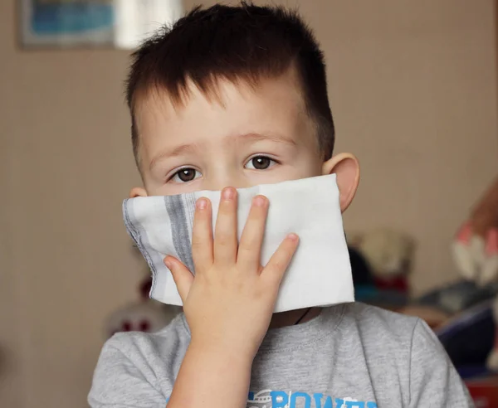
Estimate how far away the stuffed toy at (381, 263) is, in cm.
264.6
